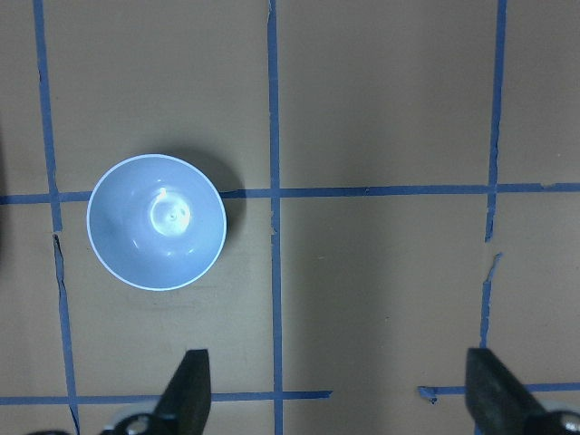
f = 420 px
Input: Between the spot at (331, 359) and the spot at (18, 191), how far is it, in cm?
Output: Approximately 40.1 centimeters.
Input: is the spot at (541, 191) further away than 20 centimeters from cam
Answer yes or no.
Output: yes
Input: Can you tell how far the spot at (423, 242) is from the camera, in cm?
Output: That's 47.5 centimeters.
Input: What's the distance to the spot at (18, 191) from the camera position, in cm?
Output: Roughly 46.4 centimeters.
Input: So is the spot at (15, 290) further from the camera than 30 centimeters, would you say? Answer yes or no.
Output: yes
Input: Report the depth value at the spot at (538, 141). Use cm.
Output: Somewhere near 45.9 centimeters.
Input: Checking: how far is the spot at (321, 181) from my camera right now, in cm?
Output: Roughly 46.5 centimeters from the viewpoint.
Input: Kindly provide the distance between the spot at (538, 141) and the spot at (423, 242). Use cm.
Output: They're about 16.5 centimeters apart.
